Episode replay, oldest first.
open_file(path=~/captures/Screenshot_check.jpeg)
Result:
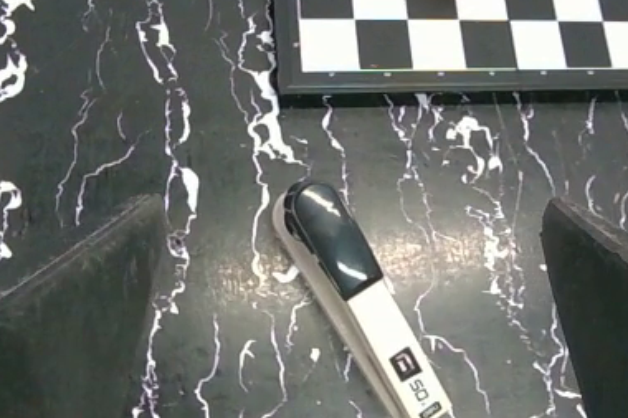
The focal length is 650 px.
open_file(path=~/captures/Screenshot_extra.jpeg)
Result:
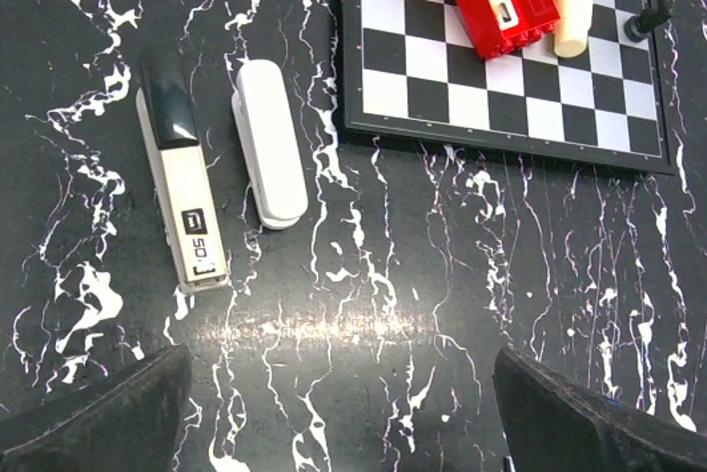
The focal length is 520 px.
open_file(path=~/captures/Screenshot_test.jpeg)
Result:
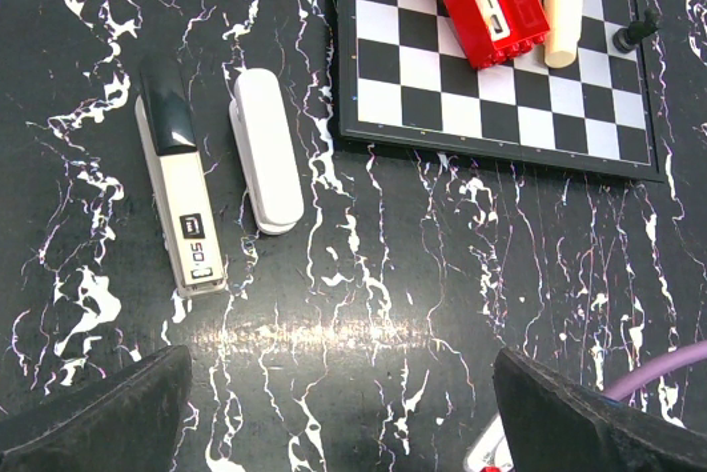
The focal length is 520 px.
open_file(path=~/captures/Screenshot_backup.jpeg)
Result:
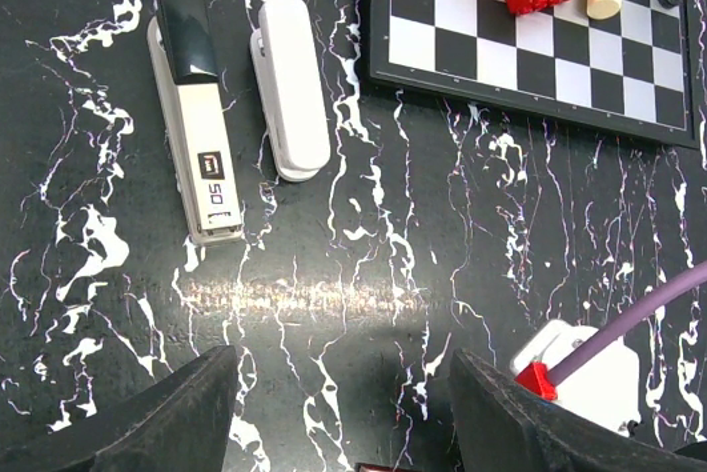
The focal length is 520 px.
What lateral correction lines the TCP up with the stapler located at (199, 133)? left by 8.3 cm
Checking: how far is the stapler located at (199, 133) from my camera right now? 29.3 cm
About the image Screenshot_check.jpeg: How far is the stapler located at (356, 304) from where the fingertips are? 20.0 cm
